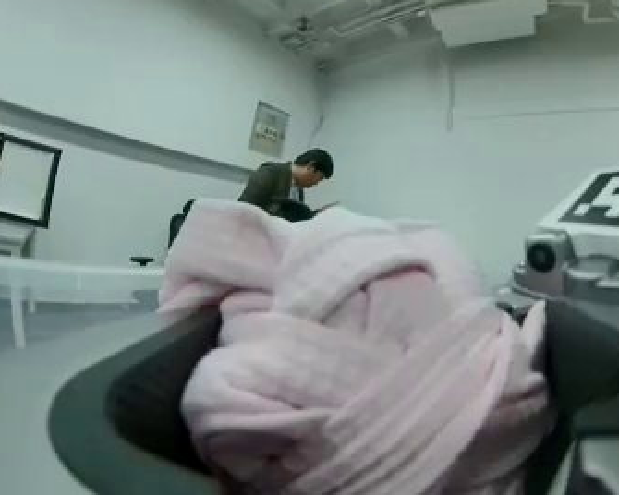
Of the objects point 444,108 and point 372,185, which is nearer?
point 444,108

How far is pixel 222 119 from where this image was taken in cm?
253.3

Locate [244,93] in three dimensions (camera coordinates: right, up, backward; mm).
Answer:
(-723, 1503, -2588)

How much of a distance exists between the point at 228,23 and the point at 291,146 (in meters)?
1.492

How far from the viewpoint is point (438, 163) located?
2.200 meters

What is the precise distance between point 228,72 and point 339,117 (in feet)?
4.311

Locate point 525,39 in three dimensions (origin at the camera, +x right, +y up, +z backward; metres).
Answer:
(1.849, 1.784, -1.503)

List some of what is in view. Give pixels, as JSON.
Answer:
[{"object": "pink cloth", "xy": [361, 383]}]

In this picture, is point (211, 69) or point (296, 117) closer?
point (211, 69)

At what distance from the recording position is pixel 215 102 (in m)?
2.435

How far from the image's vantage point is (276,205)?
1.276 meters

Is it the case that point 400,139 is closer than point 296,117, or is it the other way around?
point 400,139

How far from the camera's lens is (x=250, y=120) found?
2721mm

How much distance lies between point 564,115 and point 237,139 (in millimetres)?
3010

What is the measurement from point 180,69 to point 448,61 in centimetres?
251.3

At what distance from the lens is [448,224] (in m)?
2.183

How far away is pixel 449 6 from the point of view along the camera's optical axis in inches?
54.41

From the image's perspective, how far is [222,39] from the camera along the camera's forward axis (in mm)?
2250
